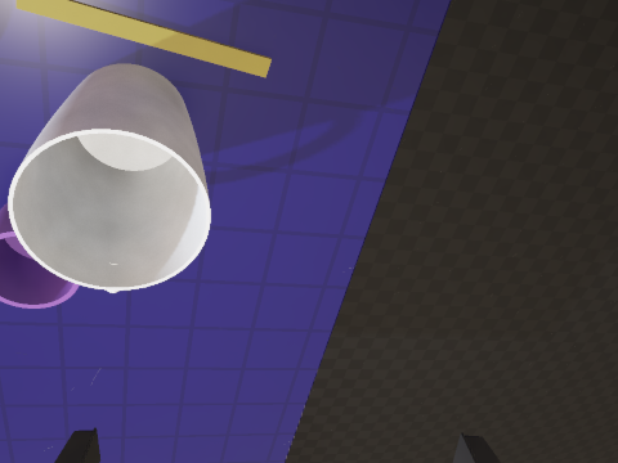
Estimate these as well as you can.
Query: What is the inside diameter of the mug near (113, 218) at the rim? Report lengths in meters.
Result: 0.089 m.
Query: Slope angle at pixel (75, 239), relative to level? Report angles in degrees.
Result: 87°.
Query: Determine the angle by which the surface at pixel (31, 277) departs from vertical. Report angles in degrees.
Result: 3°.
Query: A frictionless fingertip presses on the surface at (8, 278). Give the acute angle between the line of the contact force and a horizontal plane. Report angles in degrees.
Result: 2°.
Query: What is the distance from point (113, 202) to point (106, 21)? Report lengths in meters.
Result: 0.107 m.
